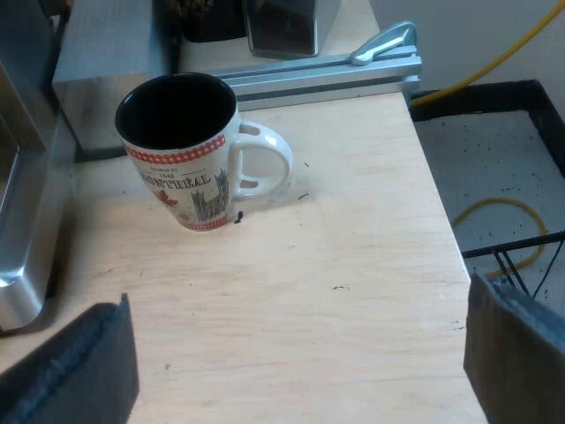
(1) the printed mug at (x=190, y=150) or the surface at (x=330, y=142) nearer to camera
Solution: printed mug at (x=190, y=150)
(2) Is the camera closer to the surface at (x=96, y=120) than to the surface at (x=221, y=356)?
Solution: No.
(3) Is the surface at (x=397, y=206) less than 610 mm out from the lens?
Solution: Yes.
(4) Is it more than 510 mm from the camera to the surface at (x=155, y=173)?
Solution: No.
(5) Can you see whether the surface at (x=118, y=46) or the surface at (x=171, y=56) is farther from the camera?
Solution: surface at (x=171, y=56)
